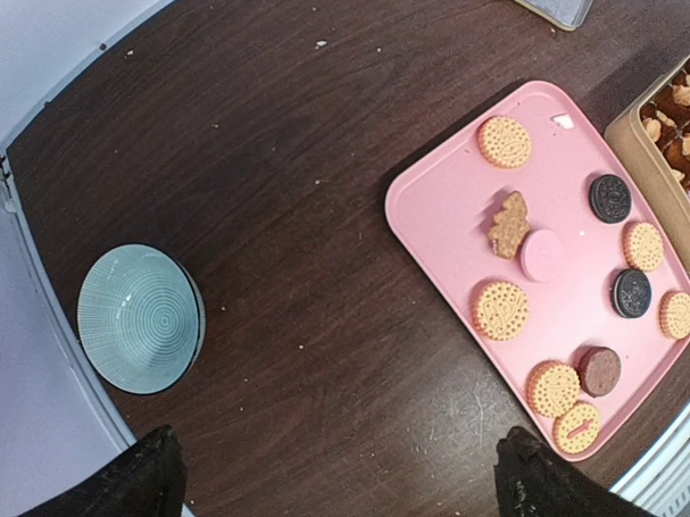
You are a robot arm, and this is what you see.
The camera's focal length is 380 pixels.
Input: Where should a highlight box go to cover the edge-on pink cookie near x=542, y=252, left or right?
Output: Right.
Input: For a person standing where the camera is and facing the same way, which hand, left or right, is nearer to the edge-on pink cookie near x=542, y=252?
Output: Right.
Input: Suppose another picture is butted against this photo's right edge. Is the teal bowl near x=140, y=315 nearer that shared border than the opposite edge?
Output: No.
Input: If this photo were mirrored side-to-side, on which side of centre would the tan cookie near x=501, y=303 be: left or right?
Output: Left.
